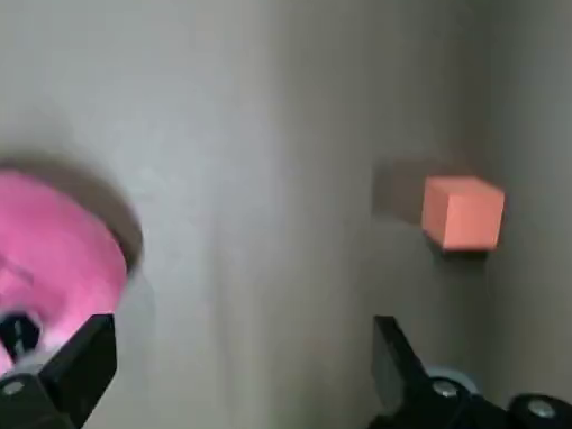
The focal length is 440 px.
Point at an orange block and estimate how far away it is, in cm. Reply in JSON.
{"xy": [462, 212], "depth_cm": 45.6}
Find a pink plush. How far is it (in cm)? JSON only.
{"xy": [15, 265], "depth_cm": 37.7}
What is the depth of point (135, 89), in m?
0.468
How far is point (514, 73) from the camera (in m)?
0.481
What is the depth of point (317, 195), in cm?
51.1
